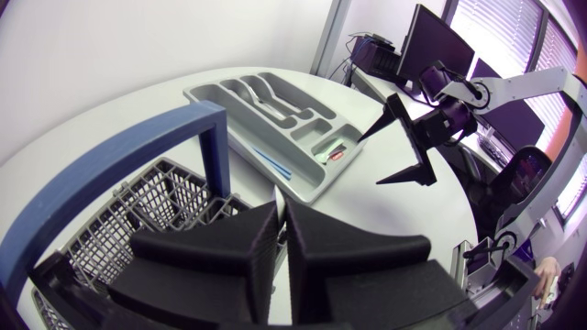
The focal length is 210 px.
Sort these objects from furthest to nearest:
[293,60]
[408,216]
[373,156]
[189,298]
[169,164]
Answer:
[293,60] > [373,156] > [408,216] > [169,164] > [189,298]

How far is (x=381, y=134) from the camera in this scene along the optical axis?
585 mm

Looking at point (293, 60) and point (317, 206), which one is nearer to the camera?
point (317, 206)

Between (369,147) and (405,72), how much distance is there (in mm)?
765

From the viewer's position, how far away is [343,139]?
0.50m

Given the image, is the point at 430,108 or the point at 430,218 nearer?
the point at 430,218

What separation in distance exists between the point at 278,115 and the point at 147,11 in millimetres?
469

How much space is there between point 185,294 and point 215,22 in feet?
2.42

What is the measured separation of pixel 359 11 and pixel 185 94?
4.612ft

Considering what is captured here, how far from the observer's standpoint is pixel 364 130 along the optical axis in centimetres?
57.5

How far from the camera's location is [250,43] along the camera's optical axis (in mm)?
758

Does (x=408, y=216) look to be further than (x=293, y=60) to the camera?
No

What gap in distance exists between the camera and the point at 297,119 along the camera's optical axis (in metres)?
0.44

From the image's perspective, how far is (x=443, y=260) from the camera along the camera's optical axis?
278mm

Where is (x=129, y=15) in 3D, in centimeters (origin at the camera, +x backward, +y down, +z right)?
(-33.5, -34.6, -39.9)

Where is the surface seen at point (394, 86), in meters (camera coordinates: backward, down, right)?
(-1.142, -0.399, 0.695)

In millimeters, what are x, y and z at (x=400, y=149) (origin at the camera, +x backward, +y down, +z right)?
(-546, 1, 340)

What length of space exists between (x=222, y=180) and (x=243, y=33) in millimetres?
727

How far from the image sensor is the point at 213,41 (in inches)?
24.42

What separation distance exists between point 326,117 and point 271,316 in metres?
0.45

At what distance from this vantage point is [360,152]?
48.4cm

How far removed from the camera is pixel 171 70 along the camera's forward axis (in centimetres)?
55.8

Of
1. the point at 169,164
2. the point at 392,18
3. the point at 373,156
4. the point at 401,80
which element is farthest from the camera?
the point at 392,18
